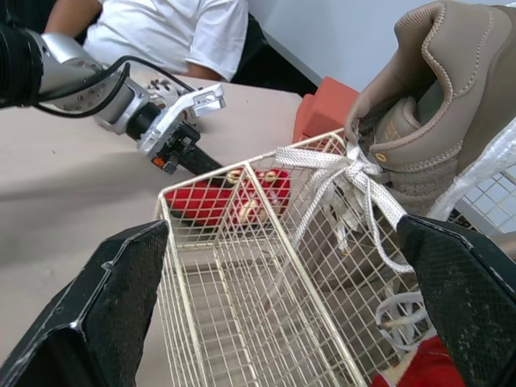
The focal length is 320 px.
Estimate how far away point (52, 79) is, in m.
0.268
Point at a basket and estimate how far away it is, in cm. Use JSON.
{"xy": [235, 272], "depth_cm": 33.4}
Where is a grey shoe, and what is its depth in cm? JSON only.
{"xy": [432, 118], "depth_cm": 18.1}
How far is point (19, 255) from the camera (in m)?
0.271
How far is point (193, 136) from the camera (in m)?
0.345
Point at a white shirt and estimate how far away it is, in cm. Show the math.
Location: (169, 32)
Endpoints: (96, 21), (243, 41)
Apparent size = √((243 - 96)² + (41 - 21)²) = 148 px
Real size ≈ 38.8 cm
Distance from the camera = focal length × real size / apparent size = 320 × 38.8 / 148 = 83.9 cm
